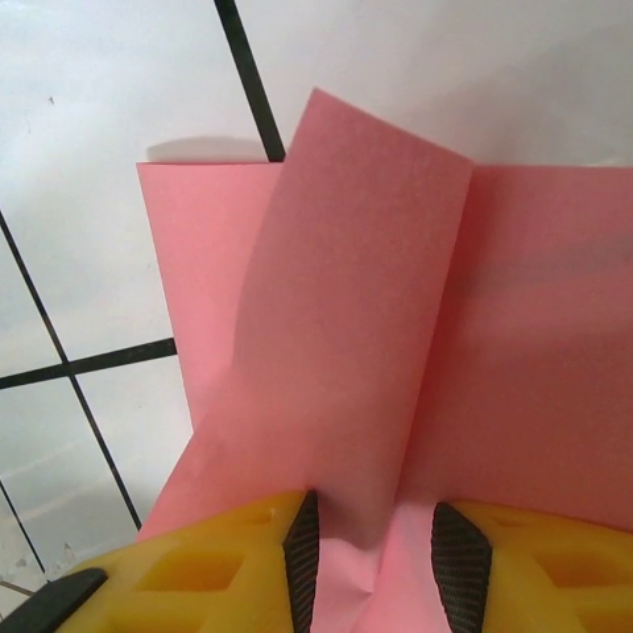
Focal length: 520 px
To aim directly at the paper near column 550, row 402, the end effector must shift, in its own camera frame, up.
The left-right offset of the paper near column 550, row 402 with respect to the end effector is 0.020 m to the right.
